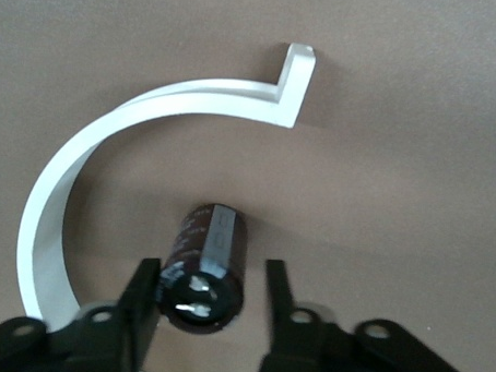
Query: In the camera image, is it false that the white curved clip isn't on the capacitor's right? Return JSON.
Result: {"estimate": "no"}
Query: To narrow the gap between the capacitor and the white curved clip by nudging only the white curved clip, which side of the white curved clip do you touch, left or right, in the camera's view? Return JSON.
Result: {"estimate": "left"}
